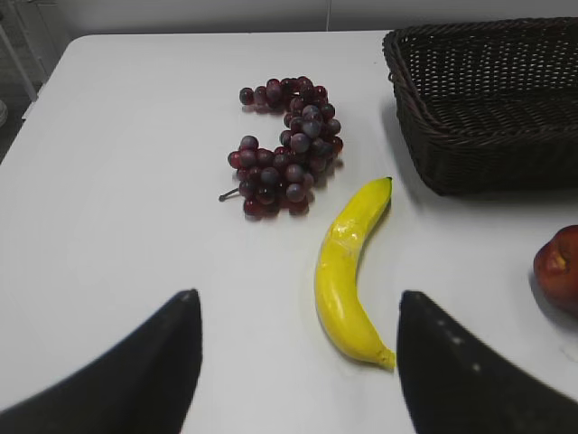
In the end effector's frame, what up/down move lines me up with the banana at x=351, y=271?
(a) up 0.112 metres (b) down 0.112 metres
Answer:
b
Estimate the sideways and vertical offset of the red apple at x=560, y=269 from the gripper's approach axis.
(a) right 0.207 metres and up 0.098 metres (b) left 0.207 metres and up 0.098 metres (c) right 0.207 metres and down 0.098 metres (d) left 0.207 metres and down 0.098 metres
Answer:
c
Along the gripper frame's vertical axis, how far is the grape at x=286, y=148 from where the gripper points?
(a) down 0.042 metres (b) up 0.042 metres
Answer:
a
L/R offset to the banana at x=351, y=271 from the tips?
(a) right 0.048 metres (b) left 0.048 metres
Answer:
a
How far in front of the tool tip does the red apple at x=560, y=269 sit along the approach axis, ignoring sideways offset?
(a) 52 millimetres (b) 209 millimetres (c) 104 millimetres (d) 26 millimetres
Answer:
b
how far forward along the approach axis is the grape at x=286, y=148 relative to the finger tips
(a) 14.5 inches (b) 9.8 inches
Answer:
a
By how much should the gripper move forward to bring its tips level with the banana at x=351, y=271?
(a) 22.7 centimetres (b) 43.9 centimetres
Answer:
a
